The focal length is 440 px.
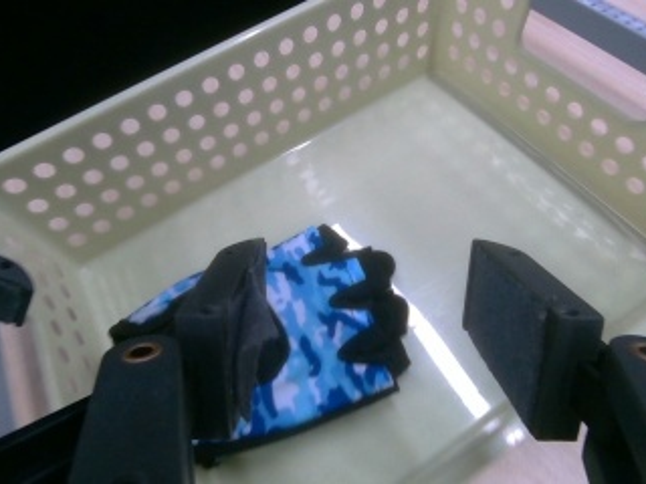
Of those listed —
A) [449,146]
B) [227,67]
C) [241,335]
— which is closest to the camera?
[241,335]

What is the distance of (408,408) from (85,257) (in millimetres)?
199

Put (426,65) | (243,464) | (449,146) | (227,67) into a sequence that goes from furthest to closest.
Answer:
1. (426,65)
2. (449,146)
3. (227,67)
4. (243,464)

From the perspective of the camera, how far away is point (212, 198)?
0.27m

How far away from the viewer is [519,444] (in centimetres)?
18.3

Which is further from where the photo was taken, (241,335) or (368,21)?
(368,21)

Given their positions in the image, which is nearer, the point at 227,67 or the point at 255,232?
the point at 227,67

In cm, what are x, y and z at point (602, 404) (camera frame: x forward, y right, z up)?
(6.6, 4.3, -2.5)

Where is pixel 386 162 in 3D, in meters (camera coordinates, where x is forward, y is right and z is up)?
(0.268, 0.039, 0.049)

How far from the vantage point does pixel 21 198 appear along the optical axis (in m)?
0.21

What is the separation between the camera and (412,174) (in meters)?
0.26

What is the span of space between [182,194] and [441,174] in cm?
15.4

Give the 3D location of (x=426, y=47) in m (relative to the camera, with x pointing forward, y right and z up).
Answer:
(0.282, 0.067, 0.126)

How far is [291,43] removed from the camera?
0.762ft

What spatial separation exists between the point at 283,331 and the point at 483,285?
11.6cm

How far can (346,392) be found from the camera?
0.603 ft

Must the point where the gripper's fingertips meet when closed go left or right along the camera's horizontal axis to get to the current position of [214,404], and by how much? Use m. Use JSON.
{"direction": "left", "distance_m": 0.028}

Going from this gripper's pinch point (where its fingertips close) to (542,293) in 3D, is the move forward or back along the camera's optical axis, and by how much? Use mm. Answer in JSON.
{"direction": "back", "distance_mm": 35}

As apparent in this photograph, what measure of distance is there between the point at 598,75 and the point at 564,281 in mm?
153

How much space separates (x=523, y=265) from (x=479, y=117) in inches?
8.31

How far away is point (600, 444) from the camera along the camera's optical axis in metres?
0.07

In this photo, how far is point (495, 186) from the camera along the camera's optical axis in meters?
0.25

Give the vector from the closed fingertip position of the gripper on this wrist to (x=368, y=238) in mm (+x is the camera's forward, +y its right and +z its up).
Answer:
(131, 16, 8)

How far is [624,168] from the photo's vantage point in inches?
8.45

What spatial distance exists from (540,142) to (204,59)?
19.0cm

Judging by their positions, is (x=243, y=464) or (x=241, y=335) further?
(x=243, y=464)

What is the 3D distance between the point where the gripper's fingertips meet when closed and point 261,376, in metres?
0.10
